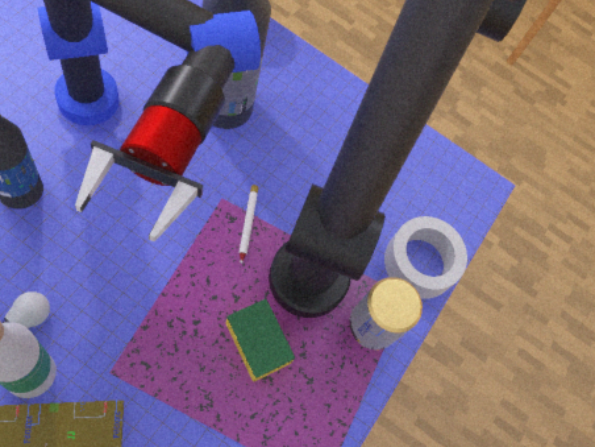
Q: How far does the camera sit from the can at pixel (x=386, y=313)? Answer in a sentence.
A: Looking through the camera, the can at pixel (x=386, y=313) is about 84.2 cm away.
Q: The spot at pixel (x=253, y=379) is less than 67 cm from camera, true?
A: No
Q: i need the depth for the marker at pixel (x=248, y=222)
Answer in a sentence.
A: The range from the camera to the marker at pixel (x=248, y=222) is 96.7 cm.
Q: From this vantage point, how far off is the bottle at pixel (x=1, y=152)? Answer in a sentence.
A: The bottle at pixel (x=1, y=152) is at a depth of 80.1 cm.
